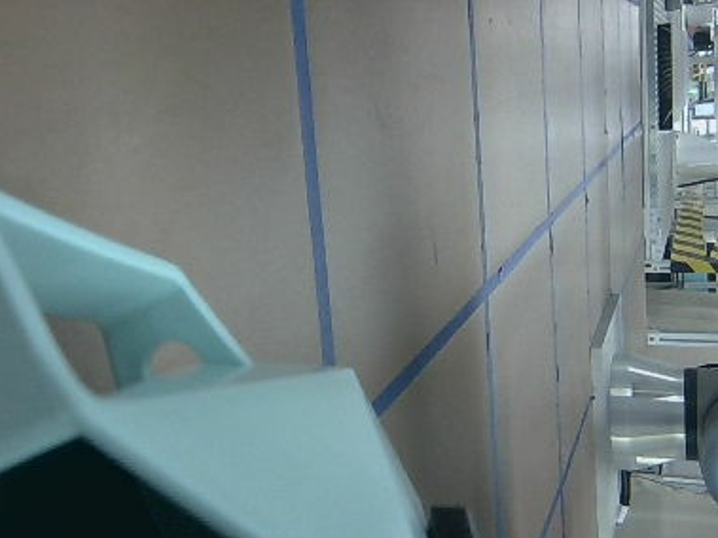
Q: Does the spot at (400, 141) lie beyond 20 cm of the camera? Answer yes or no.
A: Yes.
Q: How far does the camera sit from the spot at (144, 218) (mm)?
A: 218 mm.
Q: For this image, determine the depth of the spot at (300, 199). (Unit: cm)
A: 30.2 cm.
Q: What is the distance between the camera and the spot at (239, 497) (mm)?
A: 105 mm.
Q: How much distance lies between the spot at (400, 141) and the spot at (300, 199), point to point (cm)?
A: 11.3 cm.
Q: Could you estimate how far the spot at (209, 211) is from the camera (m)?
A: 0.246 m.
